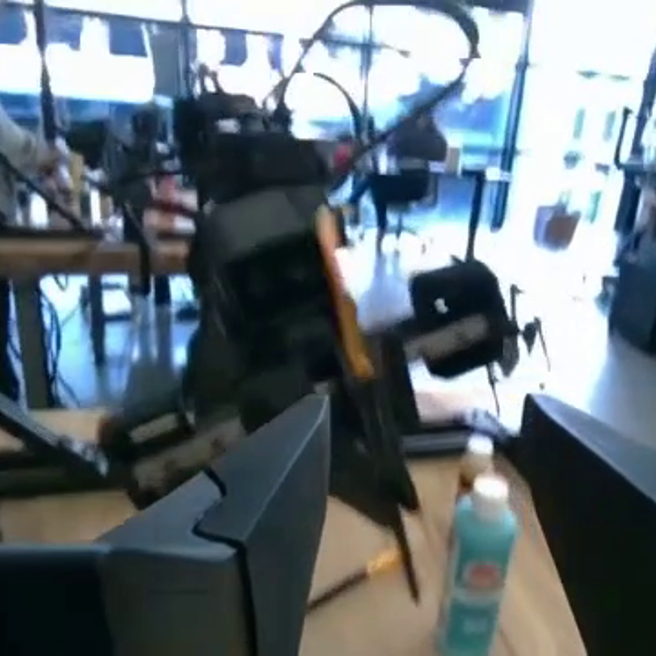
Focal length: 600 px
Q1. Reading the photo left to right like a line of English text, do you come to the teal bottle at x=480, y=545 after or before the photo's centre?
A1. After.

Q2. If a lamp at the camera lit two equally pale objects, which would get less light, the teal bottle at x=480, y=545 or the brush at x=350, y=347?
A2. The teal bottle.

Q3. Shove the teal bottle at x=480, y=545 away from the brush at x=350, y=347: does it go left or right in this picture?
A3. Right.

